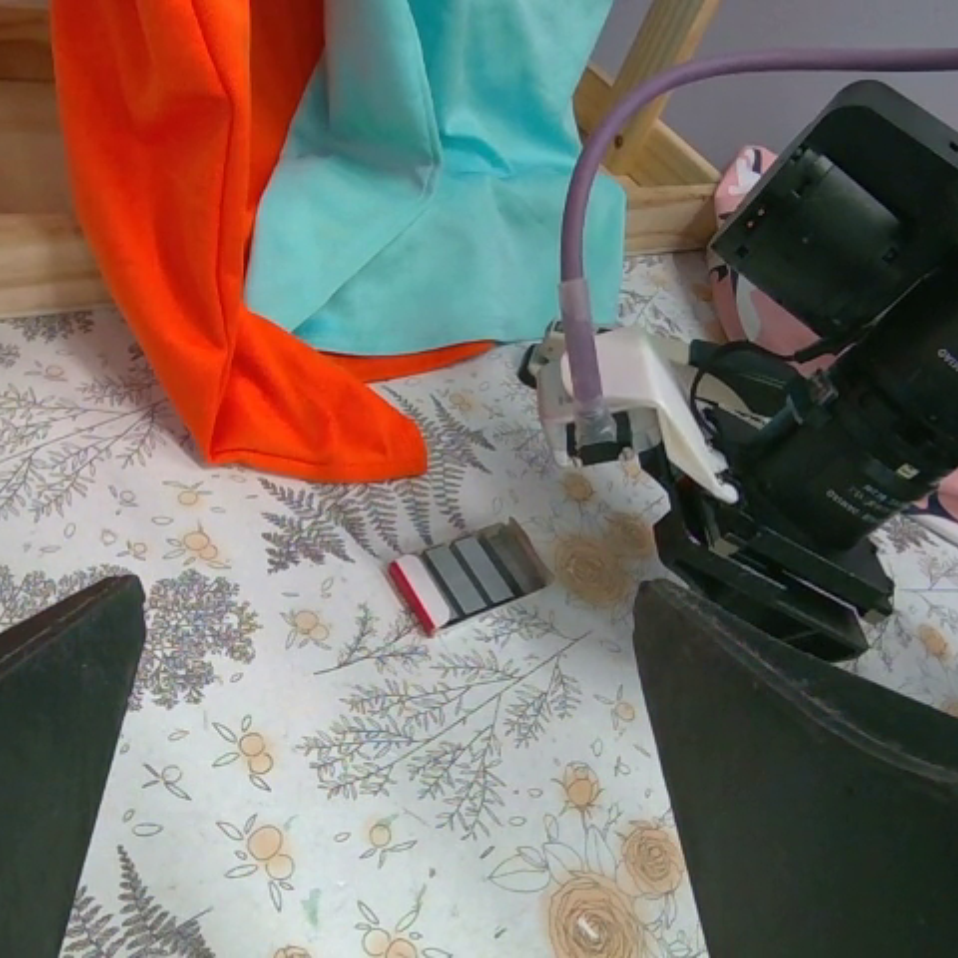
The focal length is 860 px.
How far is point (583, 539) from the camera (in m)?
0.450
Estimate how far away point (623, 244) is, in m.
0.584
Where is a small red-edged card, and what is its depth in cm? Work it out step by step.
Position in the image: (466, 577)
Endpoints: (455, 539), (484, 612)
Size in pixels = √((484 - 455)² + (612 - 539)²) = 79 px
Real size ≈ 3.8 cm
Depth = focal length × real size / size in pixels = 860 × 3.8 / 79 = 41.4 cm
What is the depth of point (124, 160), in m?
0.353
